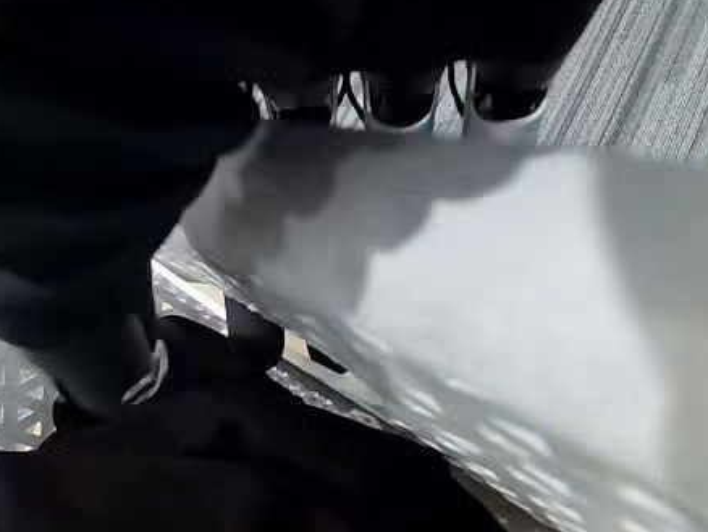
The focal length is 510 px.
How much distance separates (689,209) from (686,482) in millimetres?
26

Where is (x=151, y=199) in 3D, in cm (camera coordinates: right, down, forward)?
(-2.7, -0.9, 6.6)

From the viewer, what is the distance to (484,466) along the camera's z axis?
0.11 m

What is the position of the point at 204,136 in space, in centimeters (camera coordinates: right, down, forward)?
(-1.8, -1.6, 6.3)

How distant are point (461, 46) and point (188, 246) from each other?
0.185 ft

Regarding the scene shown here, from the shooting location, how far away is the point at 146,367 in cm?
9.7

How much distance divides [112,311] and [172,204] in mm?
24

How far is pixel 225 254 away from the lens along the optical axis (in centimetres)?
8.7

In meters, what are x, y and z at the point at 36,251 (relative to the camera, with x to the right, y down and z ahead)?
(-0.041, -0.002, 0.062)

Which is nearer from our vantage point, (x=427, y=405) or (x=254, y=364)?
(x=427, y=405)

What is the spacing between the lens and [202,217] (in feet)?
0.29

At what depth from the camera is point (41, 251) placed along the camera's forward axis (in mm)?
63

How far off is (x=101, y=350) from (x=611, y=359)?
76 mm

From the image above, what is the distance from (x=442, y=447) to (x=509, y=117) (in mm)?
76

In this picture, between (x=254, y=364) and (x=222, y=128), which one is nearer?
(x=222, y=128)

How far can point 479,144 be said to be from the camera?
6.3cm

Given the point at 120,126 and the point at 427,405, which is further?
the point at 427,405

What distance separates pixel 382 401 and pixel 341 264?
0.170 ft

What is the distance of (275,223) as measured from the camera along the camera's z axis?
0.08 meters

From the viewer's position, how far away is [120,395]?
0.314ft

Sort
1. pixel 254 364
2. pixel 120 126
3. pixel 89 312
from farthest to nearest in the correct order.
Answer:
pixel 254 364, pixel 89 312, pixel 120 126

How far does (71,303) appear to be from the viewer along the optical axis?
0.238 ft

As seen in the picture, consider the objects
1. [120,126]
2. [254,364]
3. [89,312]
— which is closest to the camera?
[120,126]
